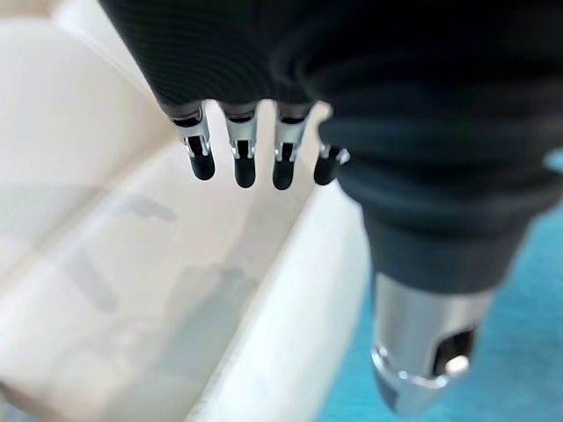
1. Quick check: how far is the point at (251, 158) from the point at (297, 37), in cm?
13.6
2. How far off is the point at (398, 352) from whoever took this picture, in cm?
6.8
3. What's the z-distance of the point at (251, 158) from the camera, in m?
0.182
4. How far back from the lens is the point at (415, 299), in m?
0.058
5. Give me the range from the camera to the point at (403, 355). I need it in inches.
2.7
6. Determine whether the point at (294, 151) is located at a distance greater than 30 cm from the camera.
nope
